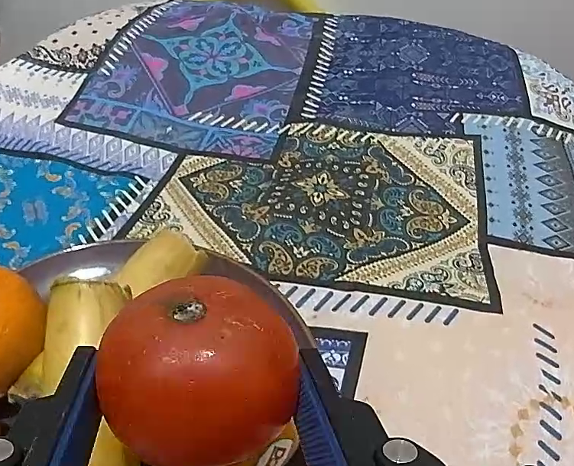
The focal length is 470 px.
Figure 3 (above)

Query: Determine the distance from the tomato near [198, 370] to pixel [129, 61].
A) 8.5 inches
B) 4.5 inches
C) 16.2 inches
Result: C) 16.2 inches
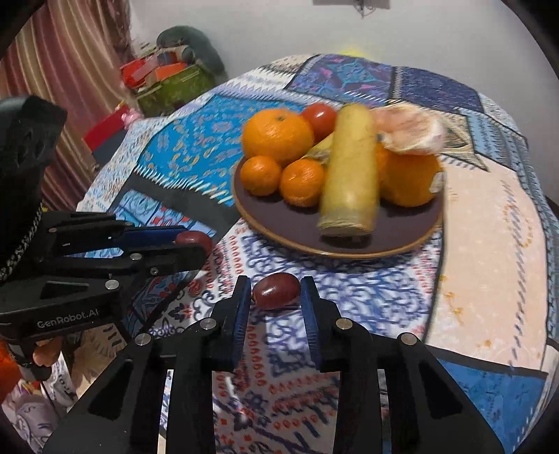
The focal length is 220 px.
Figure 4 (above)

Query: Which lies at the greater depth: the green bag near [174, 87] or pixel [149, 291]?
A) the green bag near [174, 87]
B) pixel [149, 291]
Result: A) the green bag near [174, 87]
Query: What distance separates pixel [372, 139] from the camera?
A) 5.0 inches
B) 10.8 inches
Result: A) 5.0 inches
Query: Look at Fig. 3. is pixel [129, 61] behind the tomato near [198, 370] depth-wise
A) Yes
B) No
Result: A) Yes
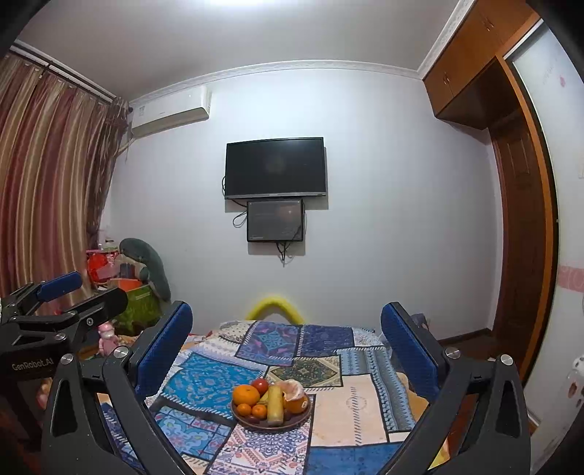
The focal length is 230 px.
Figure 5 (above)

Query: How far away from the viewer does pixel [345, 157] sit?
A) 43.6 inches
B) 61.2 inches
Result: B) 61.2 inches
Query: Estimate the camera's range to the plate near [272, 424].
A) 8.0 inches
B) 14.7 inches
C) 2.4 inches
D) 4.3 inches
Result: B) 14.7 inches
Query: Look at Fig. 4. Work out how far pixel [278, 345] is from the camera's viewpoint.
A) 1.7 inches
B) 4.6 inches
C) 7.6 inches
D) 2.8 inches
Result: B) 4.6 inches
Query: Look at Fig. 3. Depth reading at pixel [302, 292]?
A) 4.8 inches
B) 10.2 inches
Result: B) 10.2 inches
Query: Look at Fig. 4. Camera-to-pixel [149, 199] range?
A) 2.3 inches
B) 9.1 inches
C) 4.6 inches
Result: B) 9.1 inches
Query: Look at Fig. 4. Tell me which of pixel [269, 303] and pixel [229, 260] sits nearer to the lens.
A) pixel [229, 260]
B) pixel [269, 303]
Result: B) pixel [269, 303]
